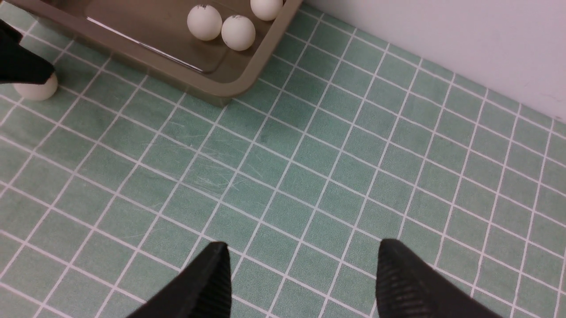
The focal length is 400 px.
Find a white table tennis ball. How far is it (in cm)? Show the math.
Position in the image: (203, 18)
Edges: (187, 22), (221, 22)
Size in the image = 221 - 187 = 34 px
Actual size: about 3.9 cm
Distance from the camera = focal length * actual size / size in the image = 400 * 3.9 / 34 = 45.9 cm
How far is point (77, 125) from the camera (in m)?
0.430
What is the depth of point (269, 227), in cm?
42.2
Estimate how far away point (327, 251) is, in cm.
42.3
